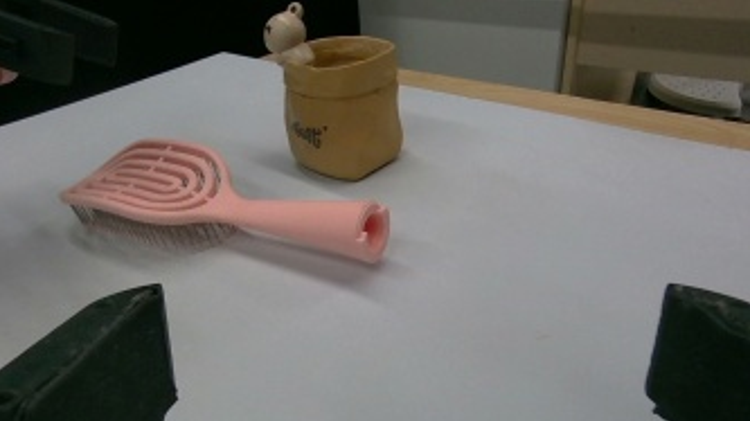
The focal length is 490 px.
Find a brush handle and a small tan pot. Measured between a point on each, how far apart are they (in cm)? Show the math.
Brush handle: at (343, 228), depth ≈ 23.7 cm
Small tan pot: at (343, 122), depth ≈ 31.0 cm
Gap across the image ≈ 7.3 cm
Depth gap = 31.0 - 23.7 = 7.3 cm
Distance = sqrt(gap across the image^2 + depth gap^2) = sqrt(7.3^2 + 7.3^2) = 10.3 cm
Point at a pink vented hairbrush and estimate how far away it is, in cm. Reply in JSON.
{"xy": [161, 196], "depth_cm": 28.7}
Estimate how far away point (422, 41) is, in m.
1.499
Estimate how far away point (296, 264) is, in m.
0.269
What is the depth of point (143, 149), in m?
0.324
